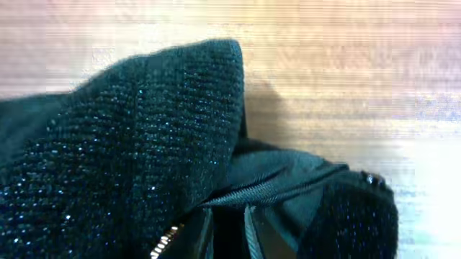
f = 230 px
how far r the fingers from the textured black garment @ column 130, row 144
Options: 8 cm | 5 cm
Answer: 5 cm
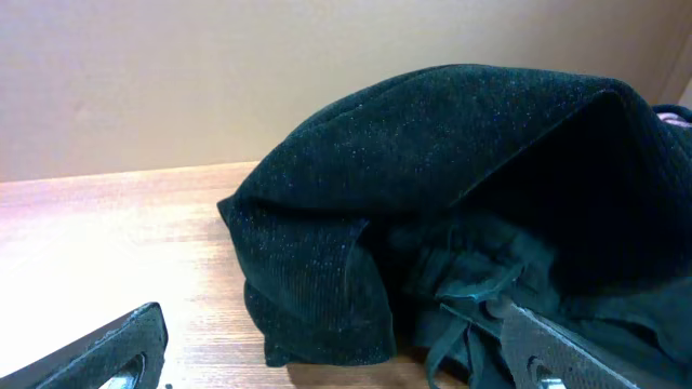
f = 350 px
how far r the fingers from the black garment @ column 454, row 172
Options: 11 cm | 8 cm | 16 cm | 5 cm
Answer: 11 cm
